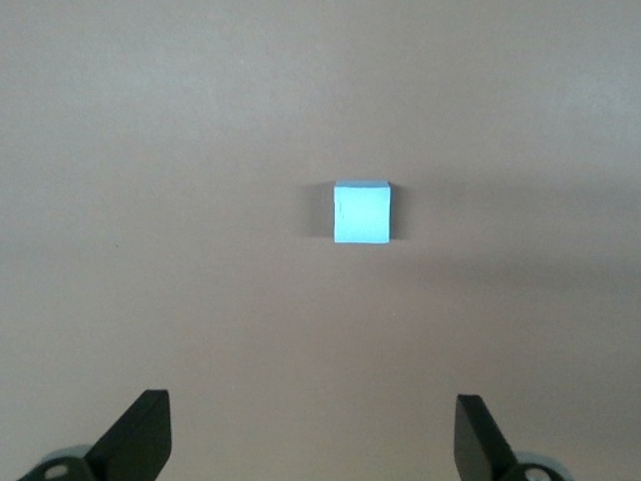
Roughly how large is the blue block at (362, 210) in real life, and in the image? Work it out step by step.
Actual size ≈ 6.6 cm
Opposite edges: (362, 181), (362, 242)
Size in the image = 242 - 181 = 61 px
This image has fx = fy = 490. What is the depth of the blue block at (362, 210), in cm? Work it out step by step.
Distance = focal length × actual size / size in the image = 490 × 6.6 / 61 = 53.0 cm
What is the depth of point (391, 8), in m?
0.53
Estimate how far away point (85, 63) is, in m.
0.55
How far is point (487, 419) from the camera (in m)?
0.13
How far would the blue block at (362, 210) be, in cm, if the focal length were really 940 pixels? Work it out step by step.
Distance = focal length × actual size / size in the image = 940 × 6.6 / 61 = 101.7 cm
